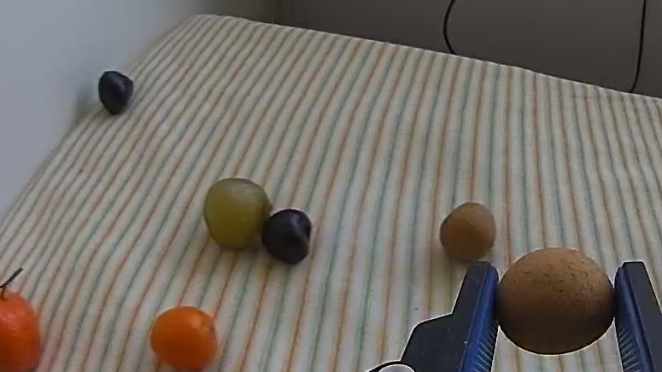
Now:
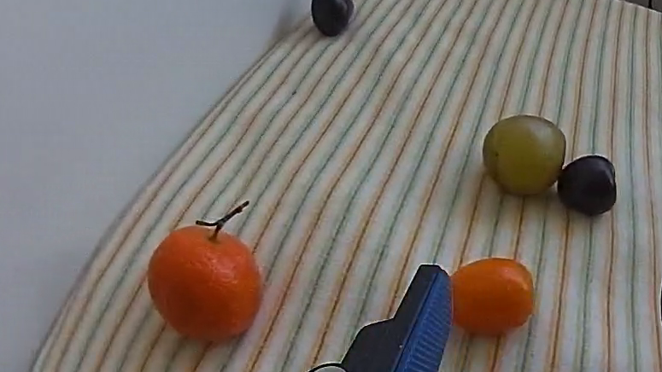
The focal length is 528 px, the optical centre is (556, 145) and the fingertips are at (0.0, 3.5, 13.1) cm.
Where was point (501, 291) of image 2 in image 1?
[183, 335]
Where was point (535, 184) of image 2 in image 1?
[238, 239]
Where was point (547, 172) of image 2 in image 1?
[247, 228]
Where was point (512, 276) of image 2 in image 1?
[193, 322]
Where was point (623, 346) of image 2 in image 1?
out of view
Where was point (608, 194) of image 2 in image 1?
[299, 245]
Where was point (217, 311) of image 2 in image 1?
[5, 352]
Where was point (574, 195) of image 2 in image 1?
[273, 247]
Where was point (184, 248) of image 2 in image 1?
out of view
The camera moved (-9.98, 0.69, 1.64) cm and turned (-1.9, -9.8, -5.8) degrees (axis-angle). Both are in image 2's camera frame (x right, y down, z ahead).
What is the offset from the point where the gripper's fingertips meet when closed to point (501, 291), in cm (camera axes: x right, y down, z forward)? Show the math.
In image 1: (183, 335)
Lens distortion: too large to triangulate
Depth: about 15.7 cm
Right of the camera: about -1.7 cm
Down from the camera: about 4.5 cm
Offset = (right, down, depth) - fingertips = (-1.7, 4.5, 15.7) - (0.0, 3.5, 13.1) = (-1.7, 1.0, 2.6) cm
Would closing now pinch that exact spot? no
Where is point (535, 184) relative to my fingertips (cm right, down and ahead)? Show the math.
In image 1: (238, 239)
Lens distortion: too large to triangulate
Depth: about 20.7 cm
Right of the camera = (x - centre x) * depth / focal length = (535 - 556) * 20.7 / 528 = -0.8 cm
Down from the camera = (y - centre y) * depth / focal length = (184 - 145) * 20.7 / 528 = 1.5 cm
Offset = (right, down, depth) - fingertips = (-0.8, 1.5, 20.7) - (0.0, 3.5, 13.1) = (-0.8, -2.0, 7.6) cm
Would closing now pinch that exact spot? no
